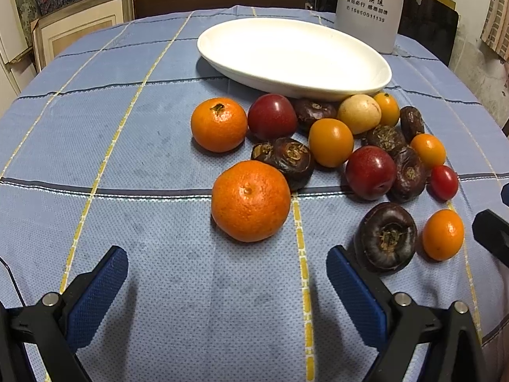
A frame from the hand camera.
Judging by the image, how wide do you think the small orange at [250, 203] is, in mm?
About 44 mm.
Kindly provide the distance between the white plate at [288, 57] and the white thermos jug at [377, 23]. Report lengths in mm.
Straight line: 233 mm.
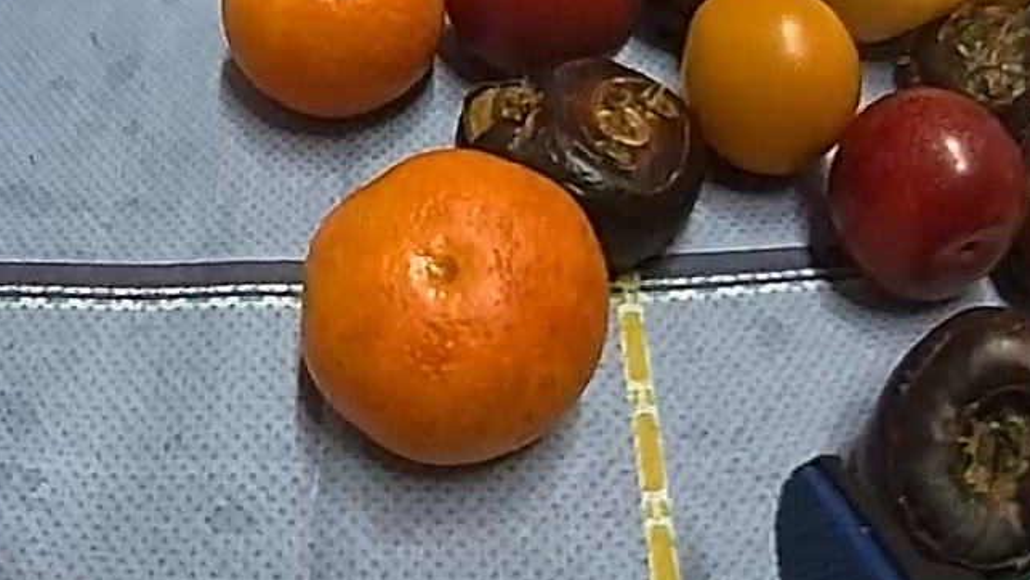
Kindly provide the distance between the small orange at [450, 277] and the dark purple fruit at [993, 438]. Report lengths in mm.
Straight line: 88 mm.
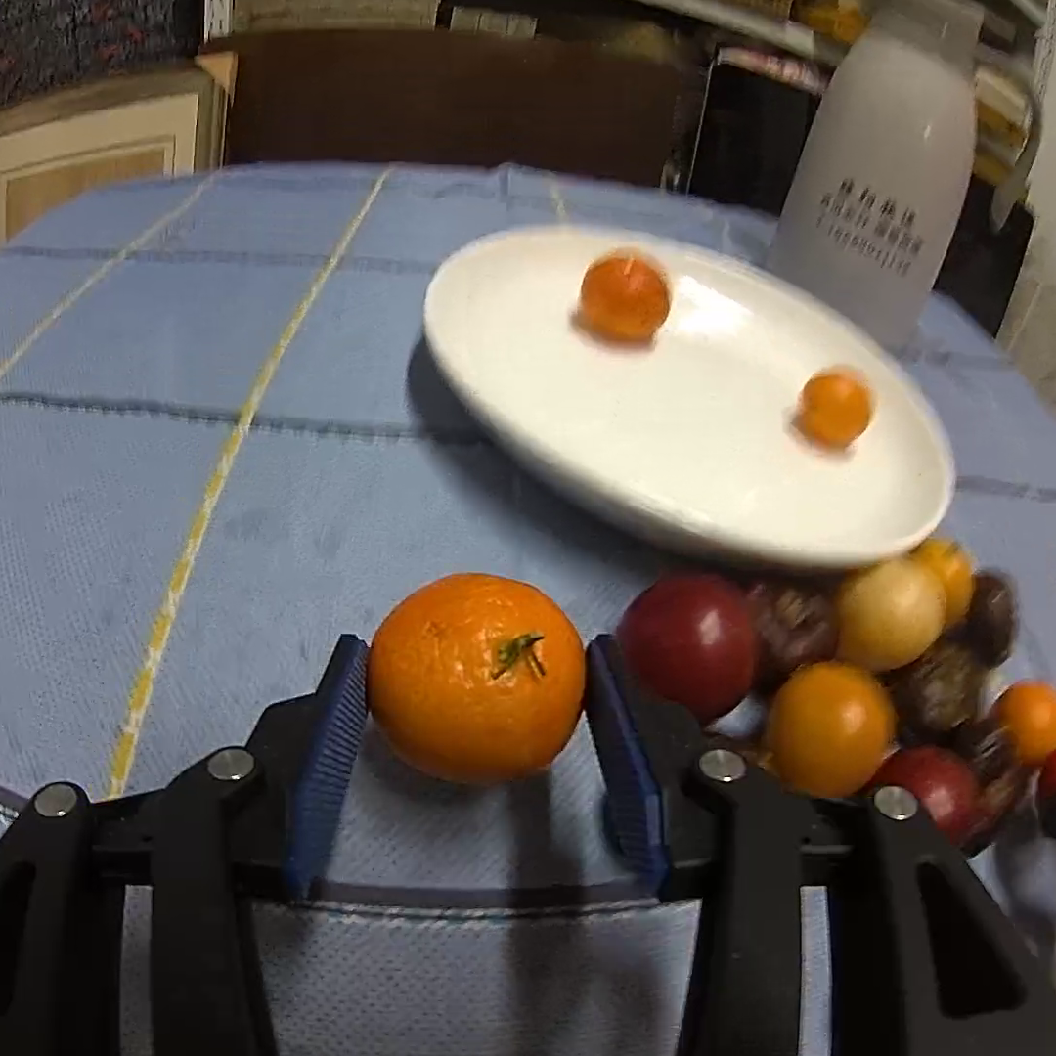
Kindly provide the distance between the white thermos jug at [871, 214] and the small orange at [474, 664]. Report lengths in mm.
Straight line: 417 mm.
